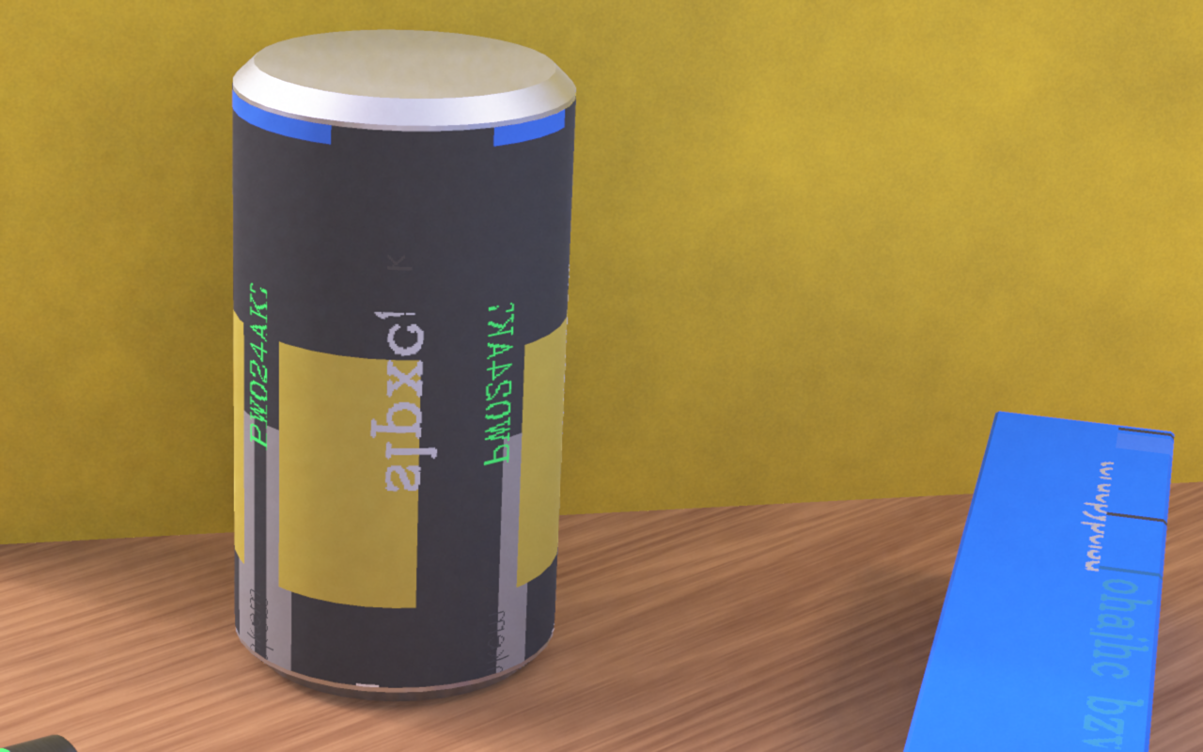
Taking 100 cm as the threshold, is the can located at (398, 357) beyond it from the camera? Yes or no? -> No.
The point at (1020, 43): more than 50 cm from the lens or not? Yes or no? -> Yes.
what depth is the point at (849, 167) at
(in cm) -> 59.9 cm.
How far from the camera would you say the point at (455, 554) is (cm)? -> 50.7 cm.
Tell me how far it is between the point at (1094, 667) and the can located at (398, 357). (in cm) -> 13.9 cm.
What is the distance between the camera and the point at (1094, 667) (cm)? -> 45.3 cm.
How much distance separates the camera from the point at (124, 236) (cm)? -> 56.5 cm.
